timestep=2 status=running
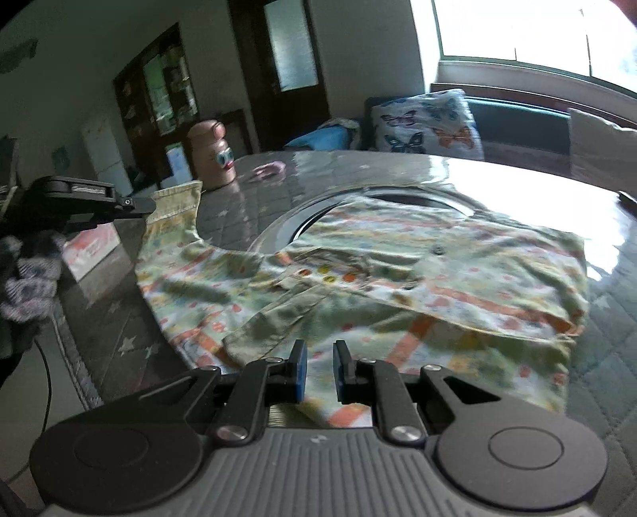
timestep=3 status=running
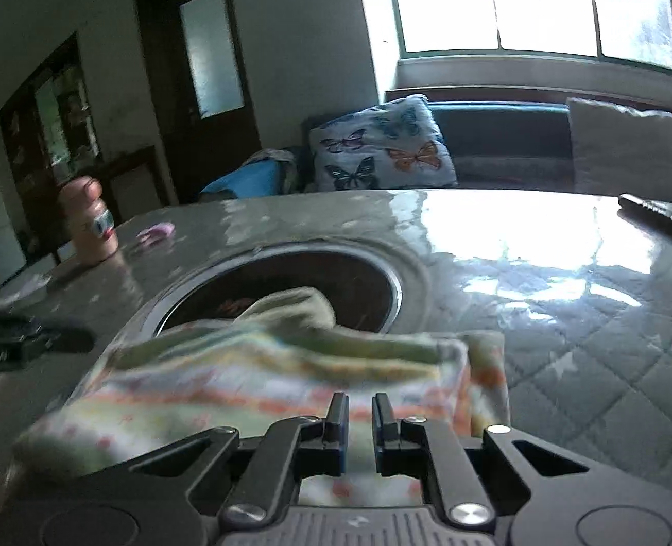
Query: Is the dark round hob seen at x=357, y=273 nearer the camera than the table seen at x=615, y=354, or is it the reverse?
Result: The table.
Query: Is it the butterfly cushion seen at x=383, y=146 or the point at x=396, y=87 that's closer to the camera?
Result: The butterfly cushion seen at x=383, y=146.
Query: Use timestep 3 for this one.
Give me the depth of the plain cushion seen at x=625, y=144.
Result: Approx. 50.5 inches.
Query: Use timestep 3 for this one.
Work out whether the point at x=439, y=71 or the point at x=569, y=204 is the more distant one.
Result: The point at x=439, y=71.
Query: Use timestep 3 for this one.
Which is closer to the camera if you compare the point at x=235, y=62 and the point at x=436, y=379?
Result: The point at x=436, y=379.
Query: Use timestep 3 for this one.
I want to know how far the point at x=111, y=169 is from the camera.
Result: Approx. 103.4 inches.
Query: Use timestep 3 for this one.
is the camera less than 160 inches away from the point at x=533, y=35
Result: Yes.
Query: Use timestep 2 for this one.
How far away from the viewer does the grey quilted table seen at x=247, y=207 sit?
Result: Approx. 19.2 inches.
